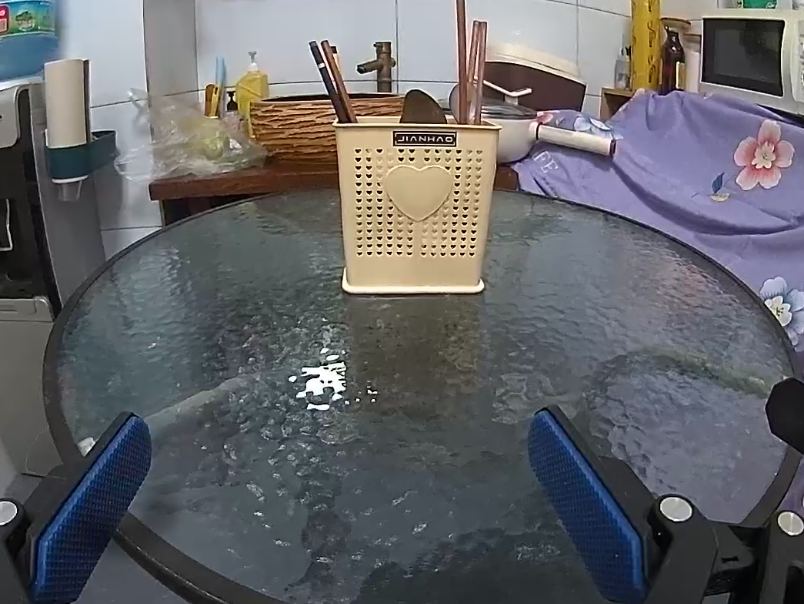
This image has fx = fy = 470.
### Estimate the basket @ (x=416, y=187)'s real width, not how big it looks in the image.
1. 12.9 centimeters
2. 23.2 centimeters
1.

